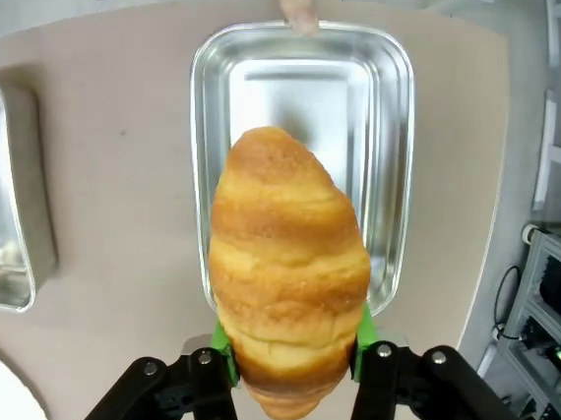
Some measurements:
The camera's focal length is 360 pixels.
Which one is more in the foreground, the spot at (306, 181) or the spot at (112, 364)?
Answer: That would be the spot at (306, 181).
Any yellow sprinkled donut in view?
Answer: No.
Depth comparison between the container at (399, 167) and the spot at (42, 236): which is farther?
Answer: the spot at (42, 236)
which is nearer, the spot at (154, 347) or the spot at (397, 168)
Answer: The spot at (397, 168), it seems.
